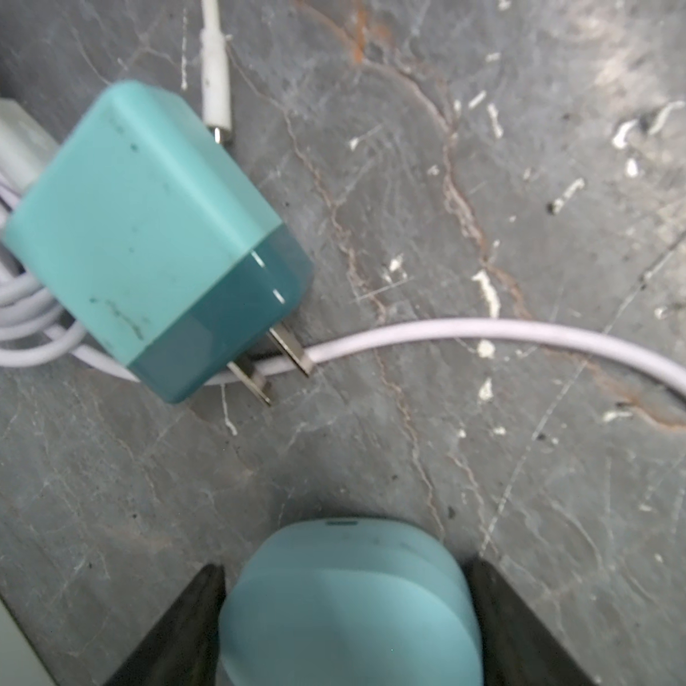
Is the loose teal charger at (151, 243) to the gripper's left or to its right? left
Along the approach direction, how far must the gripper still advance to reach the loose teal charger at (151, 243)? 0.7cm
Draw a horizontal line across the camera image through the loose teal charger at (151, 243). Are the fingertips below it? yes
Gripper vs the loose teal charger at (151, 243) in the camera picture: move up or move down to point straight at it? up
